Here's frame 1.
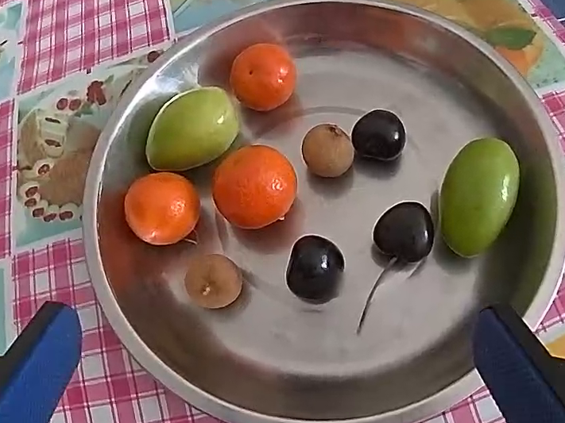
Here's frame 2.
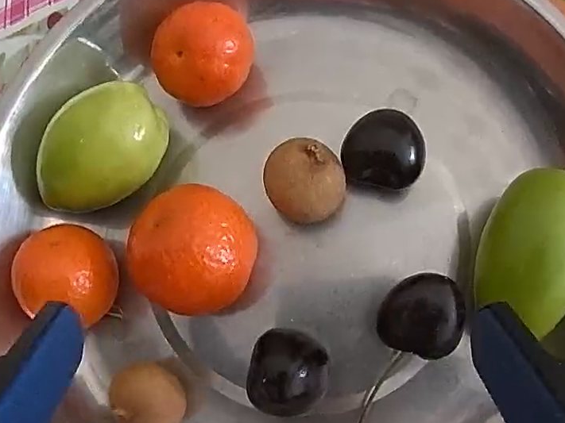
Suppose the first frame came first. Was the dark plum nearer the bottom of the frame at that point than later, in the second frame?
yes
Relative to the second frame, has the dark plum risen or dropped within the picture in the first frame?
dropped
